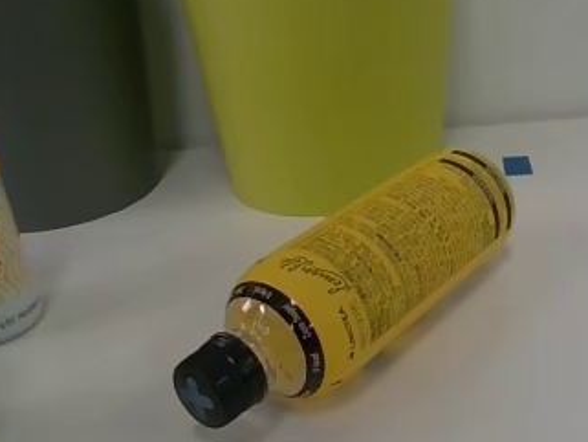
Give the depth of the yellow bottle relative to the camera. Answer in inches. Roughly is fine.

About 11 inches.

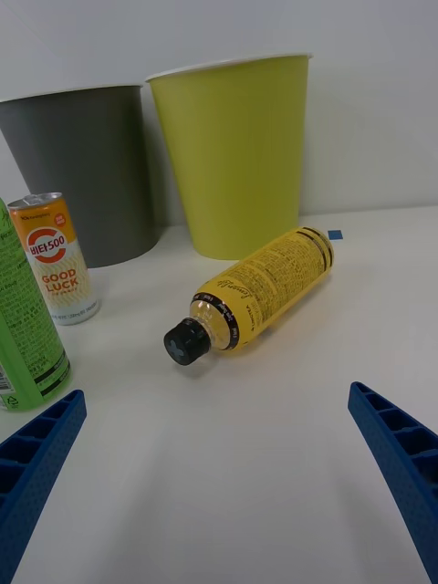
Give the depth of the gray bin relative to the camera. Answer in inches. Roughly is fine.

About 18 inches.

